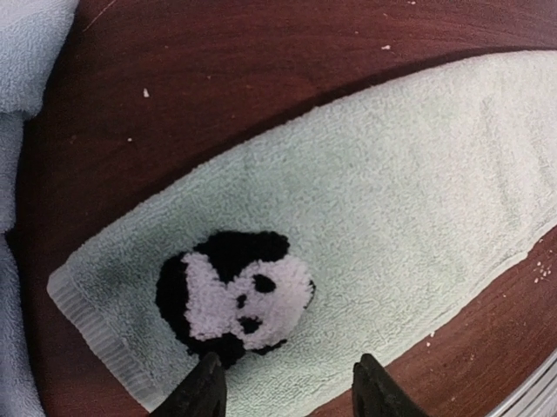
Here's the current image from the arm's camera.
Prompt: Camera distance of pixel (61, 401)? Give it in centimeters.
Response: 10.4 centimeters

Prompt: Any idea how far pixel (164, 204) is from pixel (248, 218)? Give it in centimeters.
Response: 3.5 centimeters

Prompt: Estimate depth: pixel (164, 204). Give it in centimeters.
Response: 11.1 centimeters

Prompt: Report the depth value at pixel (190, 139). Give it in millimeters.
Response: 115 millimeters

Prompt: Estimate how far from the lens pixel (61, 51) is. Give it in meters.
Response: 0.098 meters

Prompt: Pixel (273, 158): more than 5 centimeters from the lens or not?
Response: Yes

